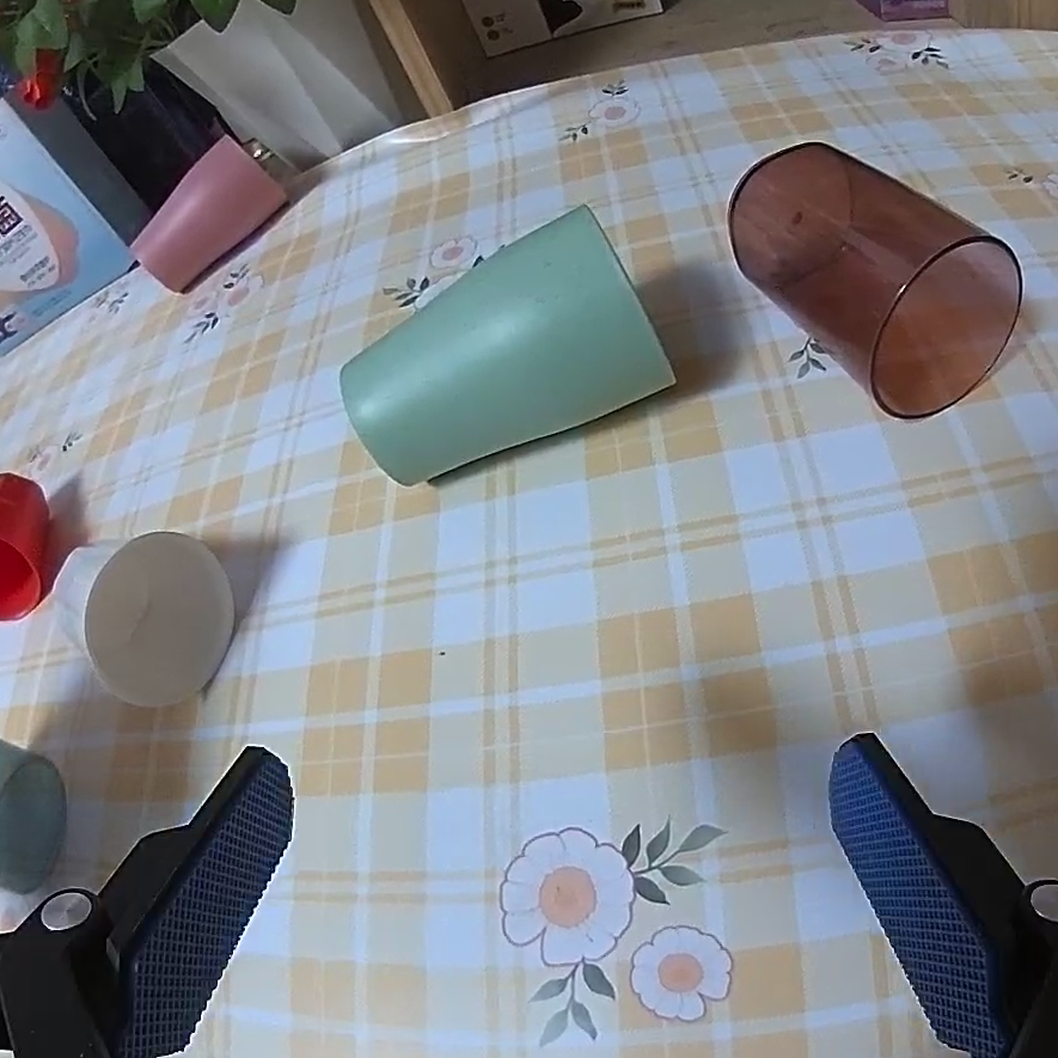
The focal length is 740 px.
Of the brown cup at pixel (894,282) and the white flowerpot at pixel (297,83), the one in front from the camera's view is the brown cup.
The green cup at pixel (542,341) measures 6.1cm across.
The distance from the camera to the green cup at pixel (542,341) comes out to 22.6cm.
